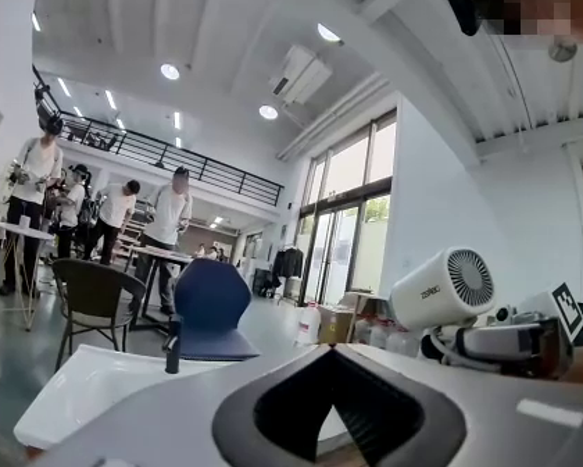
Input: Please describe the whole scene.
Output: A dark-edged gripper sits at the bottom of the view, in front of a blue chair and a dark chair on a grey floor. On the left, several people in white tops stand around tables below an upper level with a black railing. Tall windows let in light, and a white device with a round grille stands on the right.
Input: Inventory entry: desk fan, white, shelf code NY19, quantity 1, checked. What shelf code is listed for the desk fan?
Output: NY19
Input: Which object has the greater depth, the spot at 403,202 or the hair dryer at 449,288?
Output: Looking at the spot at 403,202 and the hair dryer at 449,288, the one further back is the spot at 403,202.
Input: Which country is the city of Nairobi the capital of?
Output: Kenya
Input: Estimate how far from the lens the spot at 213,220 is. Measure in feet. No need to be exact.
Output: From the lens, the spot at 213,220 is about 25 feet away.
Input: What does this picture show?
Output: It shows a bright, high-ceilinged room seen from a low wide-angle view, with chairs, several people standing at tables and a white device with a round vent on the right.
